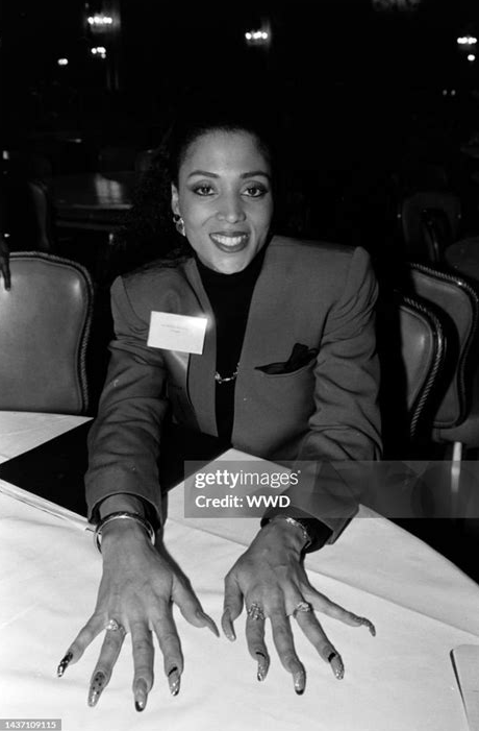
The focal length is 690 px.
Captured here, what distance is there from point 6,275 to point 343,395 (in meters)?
0.98

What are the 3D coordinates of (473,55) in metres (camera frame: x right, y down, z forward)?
(3.49, -4.62, 10.31)

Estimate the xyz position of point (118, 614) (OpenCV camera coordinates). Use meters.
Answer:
(-0.16, 0.32, 0.89)

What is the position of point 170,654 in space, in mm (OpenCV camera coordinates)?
(-82, 343, 825)

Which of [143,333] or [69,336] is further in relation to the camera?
[69,336]

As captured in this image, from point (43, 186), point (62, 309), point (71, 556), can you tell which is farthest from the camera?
point (43, 186)

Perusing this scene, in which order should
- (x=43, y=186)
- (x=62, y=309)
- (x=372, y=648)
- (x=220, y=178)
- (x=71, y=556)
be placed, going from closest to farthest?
(x=372, y=648)
(x=71, y=556)
(x=220, y=178)
(x=62, y=309)
(x=43, y=186)

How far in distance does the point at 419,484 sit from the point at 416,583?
1317 millimetres

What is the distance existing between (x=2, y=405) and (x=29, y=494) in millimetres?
785

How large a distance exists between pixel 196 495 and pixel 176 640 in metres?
0.34

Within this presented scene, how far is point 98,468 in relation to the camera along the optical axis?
46.1 inches

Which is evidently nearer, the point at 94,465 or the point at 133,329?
the point at 94,465

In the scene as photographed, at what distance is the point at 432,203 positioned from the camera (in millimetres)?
4284

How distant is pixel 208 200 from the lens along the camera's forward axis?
1.37 meters

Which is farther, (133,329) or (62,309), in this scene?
(62,309)

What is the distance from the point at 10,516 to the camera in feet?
3.59

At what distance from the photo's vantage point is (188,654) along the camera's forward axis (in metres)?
0.84

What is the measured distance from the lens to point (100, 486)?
1.13 m

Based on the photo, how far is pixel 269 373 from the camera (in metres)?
1.42

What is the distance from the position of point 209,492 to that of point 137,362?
1.23 feet

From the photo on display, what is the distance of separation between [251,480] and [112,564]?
32cm

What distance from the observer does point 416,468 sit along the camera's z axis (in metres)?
2.00

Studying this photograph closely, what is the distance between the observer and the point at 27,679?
0.80 m
